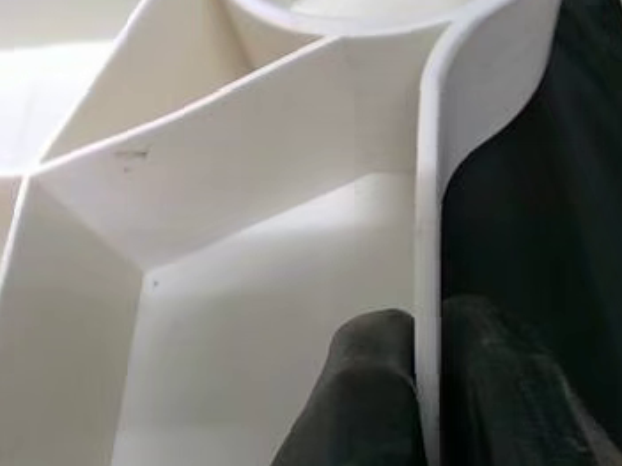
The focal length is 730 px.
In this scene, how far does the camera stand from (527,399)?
65 millimetres

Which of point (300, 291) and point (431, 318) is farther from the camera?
point (300, 291)

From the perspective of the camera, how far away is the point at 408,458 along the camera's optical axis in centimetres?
6.0

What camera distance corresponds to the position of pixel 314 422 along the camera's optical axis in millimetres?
68

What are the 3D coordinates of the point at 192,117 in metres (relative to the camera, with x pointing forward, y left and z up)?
(0.116, 0.018, 0.018)

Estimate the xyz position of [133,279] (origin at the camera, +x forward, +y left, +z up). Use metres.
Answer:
(0.145, 0.035, -0.009)

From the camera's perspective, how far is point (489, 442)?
0.063m

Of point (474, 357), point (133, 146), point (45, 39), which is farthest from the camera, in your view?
point (45, 39)

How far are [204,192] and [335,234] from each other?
0.026 m

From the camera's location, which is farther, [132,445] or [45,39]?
[45,39]

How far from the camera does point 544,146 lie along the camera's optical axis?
133mm

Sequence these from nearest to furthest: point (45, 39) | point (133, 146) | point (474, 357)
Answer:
point (474, 357) < point (133, 146) < point (45, 39)

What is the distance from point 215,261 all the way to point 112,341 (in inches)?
0.98

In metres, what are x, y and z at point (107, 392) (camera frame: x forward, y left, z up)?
(0.134, 0.037, -0.030)

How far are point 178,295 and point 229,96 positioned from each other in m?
0.047

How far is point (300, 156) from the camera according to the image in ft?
0.432

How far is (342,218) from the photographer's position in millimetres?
140

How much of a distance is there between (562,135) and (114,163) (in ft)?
0.264

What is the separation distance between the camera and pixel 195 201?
13.4 cm

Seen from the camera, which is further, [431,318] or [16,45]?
[16,45]

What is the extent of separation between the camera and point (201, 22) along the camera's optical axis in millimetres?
135

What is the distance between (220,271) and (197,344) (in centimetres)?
1.5

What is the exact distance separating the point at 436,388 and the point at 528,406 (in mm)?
11
